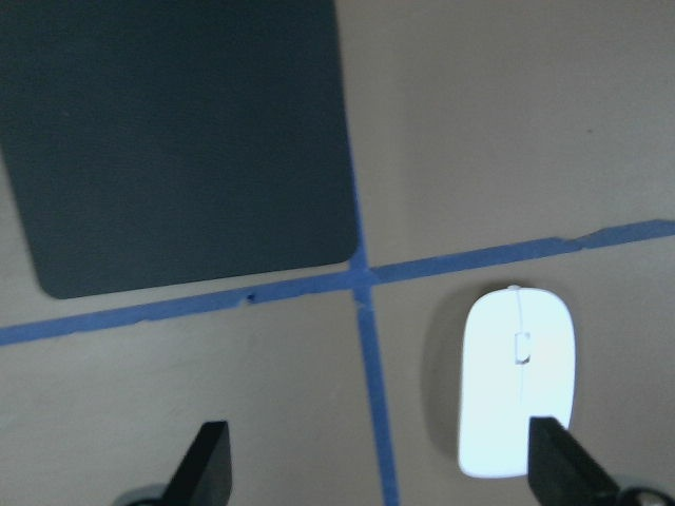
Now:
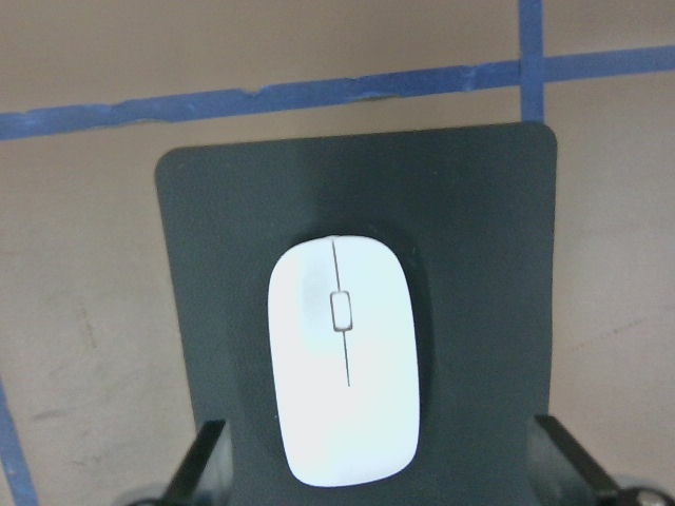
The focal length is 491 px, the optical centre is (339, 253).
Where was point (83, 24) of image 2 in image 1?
out of view
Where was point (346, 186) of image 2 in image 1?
out of view
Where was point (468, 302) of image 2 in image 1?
out of view
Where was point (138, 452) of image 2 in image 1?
out of view
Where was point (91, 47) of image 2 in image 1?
out of view
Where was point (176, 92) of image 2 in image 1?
out of view
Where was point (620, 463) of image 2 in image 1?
[433, 173]
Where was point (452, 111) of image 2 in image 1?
out of view
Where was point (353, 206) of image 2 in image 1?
out of view
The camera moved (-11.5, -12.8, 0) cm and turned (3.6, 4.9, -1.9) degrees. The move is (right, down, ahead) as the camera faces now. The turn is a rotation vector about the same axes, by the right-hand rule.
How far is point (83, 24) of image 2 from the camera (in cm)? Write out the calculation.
Match in image 1: out of view, so can't triangulate
Depth ≈ 17.4 cm
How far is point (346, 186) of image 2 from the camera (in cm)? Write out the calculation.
Match in image 1: out of view, so can't triangulate
Depth ≈ 19.7 cm
